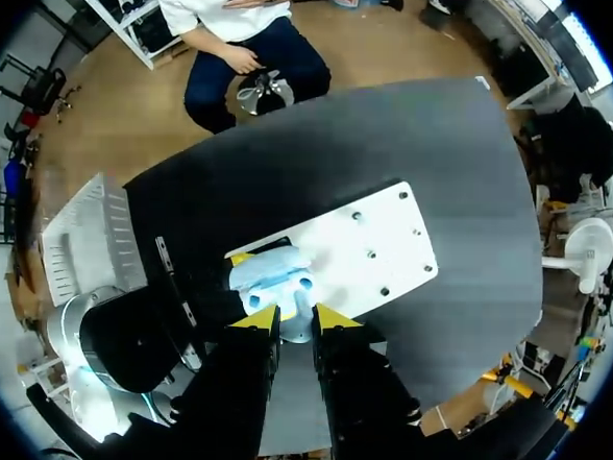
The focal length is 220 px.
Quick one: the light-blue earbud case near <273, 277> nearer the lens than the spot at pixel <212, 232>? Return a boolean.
True
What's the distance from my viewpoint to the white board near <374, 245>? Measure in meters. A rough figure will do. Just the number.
0.31
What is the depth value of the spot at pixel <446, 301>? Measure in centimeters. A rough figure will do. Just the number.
31
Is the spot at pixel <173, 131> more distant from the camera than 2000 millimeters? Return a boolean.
False
